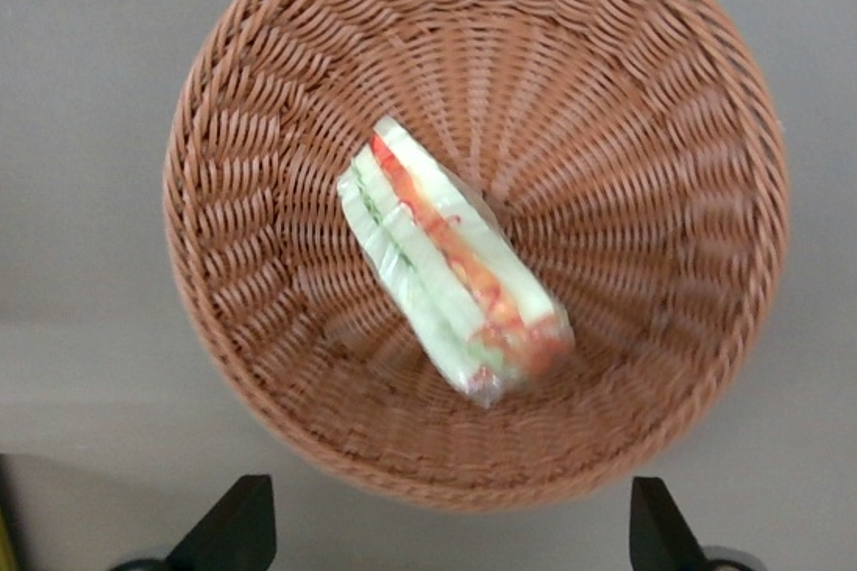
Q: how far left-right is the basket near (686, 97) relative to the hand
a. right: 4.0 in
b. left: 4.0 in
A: a.
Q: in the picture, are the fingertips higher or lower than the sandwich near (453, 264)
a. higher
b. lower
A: b.
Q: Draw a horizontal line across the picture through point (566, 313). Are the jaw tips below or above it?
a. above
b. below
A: b.
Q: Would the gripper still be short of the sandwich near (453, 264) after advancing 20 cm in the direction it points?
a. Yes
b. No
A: b.
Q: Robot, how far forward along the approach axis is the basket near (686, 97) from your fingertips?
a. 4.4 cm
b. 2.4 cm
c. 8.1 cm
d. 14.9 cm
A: d.
